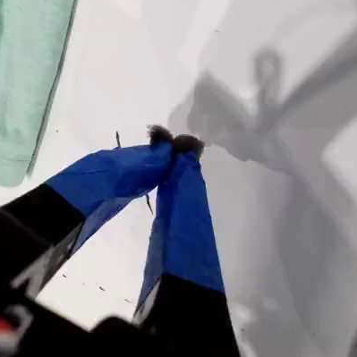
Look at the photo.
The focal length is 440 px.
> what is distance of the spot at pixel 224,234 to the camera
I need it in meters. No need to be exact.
0.18 m
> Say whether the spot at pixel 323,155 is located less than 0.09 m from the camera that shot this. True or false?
false
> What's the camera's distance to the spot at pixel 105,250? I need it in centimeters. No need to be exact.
24 cm
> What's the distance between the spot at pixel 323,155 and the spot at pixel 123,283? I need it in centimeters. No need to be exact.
14 cm
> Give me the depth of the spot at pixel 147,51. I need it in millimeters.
183 mm
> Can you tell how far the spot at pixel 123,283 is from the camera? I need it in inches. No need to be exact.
9 in
